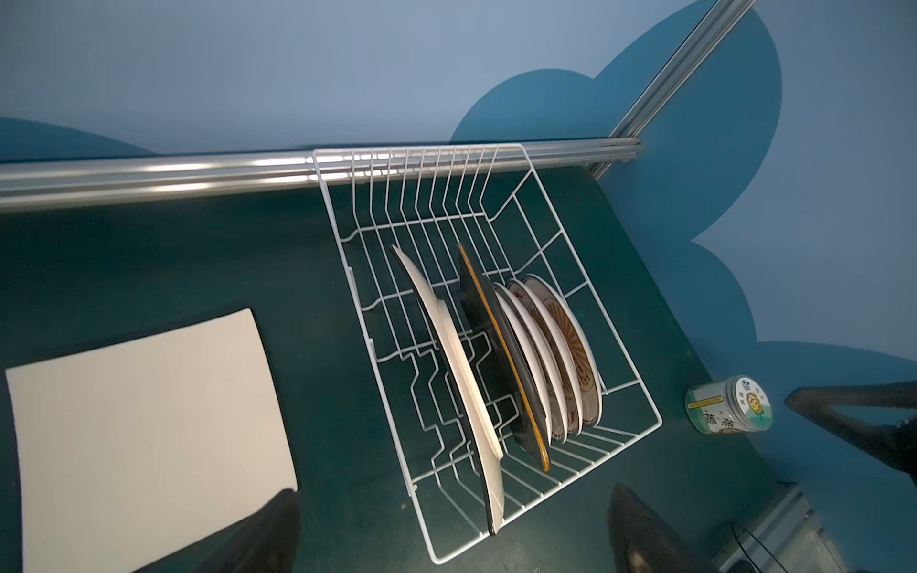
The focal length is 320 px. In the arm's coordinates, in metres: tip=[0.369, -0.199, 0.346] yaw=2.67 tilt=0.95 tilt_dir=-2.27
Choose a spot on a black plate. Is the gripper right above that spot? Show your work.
Black plate: pixel (482, 309)
Spot straight below the gripper: (361, 489)
Error right in the image ≈ 0.073 m
Error up in the image ≈ 0.134 m
Image right, in the arm's axes = (cos(yaw), sin(yaw)) = (cos(2.67), sin(2.67)) = (-0.891, 0.454)
Image up, in the arm's axes = (-sin(yaw), cos(yaw)) = (-0.454, -0.891)
Move = error right × image right + error up × image up = 0.073 × (-0.891, 0.454) + 0.134 × (-0.454, -0.891) = (-0.126, -0.086) m
New position = tip + move = (0.369, -0.199) + (-0.126, -0.086) = (0.243, -0.285) m
Length of the move = √((-0.126)² + (-0.086)²) = 0.153 m
Lined up (within 0.02 m)? 0.153 ≥ 0.02, so no
